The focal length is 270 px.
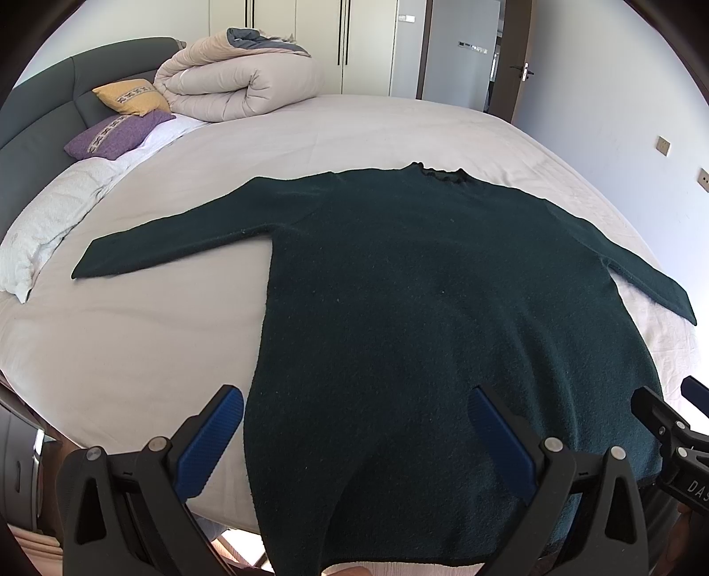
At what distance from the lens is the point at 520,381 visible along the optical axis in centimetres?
18.0

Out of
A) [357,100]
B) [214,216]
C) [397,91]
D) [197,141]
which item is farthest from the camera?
[397,91]

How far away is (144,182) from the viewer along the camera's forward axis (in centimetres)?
50.9

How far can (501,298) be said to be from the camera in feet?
0.764

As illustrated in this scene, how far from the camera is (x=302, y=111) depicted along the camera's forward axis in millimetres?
856

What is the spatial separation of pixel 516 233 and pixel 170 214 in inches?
21.76

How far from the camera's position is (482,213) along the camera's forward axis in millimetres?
332

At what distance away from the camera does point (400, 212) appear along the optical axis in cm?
33.0

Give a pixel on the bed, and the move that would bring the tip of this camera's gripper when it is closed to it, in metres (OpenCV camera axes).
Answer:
[133, 346], offset (-0.241, 0.007, 0.095)

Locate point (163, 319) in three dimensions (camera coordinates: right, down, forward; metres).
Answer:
(-0.210, 0.013, 0.249)

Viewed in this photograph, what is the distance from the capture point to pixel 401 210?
0.331 m

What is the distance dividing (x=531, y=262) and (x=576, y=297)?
7.2cm

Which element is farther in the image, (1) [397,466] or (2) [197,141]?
(2) [197,141]

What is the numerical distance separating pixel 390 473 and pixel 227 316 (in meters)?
0.208

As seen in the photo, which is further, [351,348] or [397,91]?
[397,91]

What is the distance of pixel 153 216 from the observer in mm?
389

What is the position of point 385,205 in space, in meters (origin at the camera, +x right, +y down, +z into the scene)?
(0.041, -0.133, 0.338)

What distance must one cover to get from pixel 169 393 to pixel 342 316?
0.576ft
